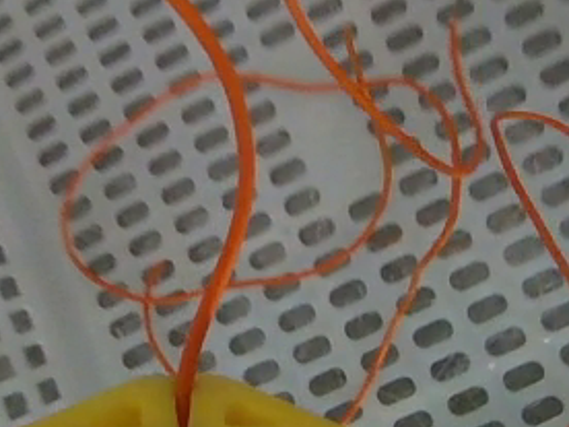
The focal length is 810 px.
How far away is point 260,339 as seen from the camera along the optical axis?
0.769 feet

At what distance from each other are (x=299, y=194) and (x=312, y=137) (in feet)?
0.056

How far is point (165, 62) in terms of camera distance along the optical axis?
24.1 cm

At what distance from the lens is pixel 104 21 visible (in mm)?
244

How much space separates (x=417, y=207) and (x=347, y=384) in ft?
0.171

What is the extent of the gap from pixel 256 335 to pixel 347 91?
0.241 ft

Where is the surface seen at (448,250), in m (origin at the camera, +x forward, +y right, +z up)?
(0.229, 0.044, -0.009)

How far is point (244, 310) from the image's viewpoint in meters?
0.236

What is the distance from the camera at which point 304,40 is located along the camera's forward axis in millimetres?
235

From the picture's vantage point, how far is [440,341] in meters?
0.228

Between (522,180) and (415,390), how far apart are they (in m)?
0.063

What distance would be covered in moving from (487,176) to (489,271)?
0.025 metres

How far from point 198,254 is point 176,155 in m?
0.030

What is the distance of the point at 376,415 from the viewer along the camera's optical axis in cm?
23.0

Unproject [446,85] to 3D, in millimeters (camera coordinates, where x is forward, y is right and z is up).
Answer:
(231, 45, 36)

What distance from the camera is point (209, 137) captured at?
0.238m

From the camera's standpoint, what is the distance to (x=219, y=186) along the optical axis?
0.237 meters

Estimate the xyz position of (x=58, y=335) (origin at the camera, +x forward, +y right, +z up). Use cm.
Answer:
(23.6, -6.6, -3.6)
